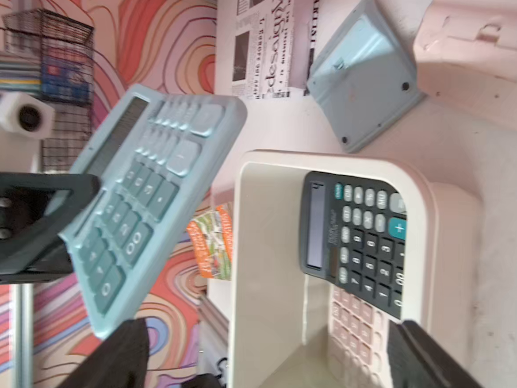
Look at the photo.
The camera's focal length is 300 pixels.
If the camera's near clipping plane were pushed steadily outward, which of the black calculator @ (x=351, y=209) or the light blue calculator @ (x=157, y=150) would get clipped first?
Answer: The light blue calculator
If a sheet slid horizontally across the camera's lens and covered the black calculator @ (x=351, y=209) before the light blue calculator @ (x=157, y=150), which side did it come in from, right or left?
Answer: Right
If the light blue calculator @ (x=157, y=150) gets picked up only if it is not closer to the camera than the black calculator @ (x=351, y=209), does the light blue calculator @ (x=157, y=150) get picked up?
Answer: No
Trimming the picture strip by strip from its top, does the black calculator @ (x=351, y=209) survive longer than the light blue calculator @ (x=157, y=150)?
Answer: Yes
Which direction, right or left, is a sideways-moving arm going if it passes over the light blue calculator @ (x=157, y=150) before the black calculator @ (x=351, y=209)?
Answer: Right
